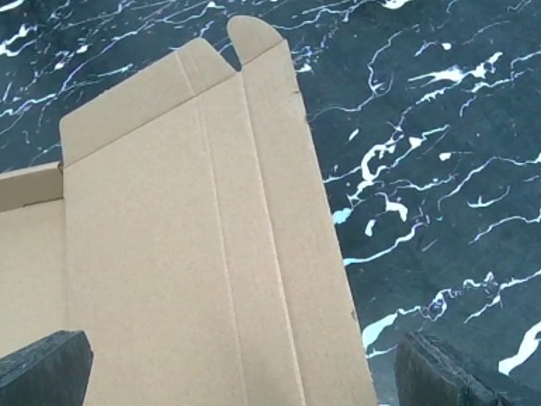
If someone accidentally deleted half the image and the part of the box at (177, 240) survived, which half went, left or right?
right

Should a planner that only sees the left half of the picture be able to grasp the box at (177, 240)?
yes

